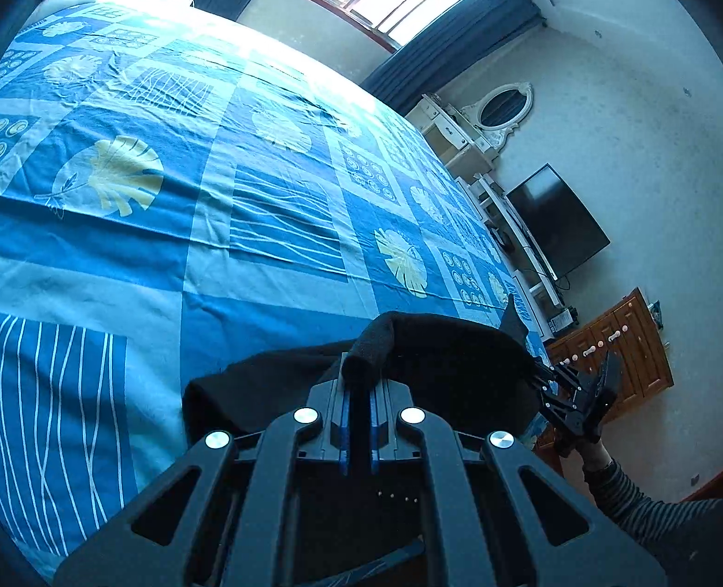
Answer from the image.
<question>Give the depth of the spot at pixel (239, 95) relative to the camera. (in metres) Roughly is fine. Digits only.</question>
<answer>0.4</answer>
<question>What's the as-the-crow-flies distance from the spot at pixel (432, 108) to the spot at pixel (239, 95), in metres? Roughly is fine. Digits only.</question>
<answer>2.8</answer>
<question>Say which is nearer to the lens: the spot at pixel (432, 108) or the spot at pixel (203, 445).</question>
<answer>spot at pixel (203, 445)</answer>
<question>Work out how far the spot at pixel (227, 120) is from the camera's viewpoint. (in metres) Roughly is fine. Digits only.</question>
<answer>0.3</answer>
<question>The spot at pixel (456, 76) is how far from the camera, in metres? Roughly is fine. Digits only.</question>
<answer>2.5</answer>
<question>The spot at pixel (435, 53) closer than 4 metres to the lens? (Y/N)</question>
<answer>Y</answer>
